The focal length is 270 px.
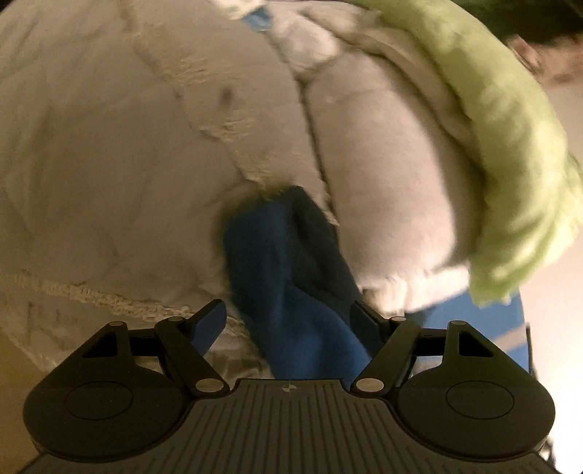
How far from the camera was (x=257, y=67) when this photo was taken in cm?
24.5

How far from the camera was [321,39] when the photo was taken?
313 millimetres

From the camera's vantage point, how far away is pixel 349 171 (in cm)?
27.9

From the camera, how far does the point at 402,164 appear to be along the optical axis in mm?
253

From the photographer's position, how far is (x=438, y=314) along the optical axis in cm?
49.5

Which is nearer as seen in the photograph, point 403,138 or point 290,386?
point 290,386

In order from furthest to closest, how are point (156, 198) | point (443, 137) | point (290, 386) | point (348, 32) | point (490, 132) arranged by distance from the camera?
point (348, 32) > point (443, 137) > point (490, 132) > point (156, 198) > point (290, 386)

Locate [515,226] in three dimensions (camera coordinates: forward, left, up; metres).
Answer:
(0.184, -0.209, 0.016)

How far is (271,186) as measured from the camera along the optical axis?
20.5 centimetres

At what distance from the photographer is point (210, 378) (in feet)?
0.207

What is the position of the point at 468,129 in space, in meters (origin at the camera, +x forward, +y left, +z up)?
(0.210, -0.180, 0.114)

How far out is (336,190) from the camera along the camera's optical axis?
291 millimetres

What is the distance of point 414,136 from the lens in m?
0.250

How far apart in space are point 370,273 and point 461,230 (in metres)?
0.110

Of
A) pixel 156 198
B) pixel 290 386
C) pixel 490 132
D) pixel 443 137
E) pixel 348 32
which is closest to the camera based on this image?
pixel 290 386

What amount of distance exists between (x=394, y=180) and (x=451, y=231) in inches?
3.15

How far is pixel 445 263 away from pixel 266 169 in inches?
8.20

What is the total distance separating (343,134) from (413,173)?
0.089 meters

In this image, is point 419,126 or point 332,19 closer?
point 419,126

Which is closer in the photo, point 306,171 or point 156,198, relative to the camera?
point 156,198

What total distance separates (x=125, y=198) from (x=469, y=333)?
0.570ft

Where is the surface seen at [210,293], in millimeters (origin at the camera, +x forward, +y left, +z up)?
(162, 49, -31)

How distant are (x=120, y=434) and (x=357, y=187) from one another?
27.8 cm
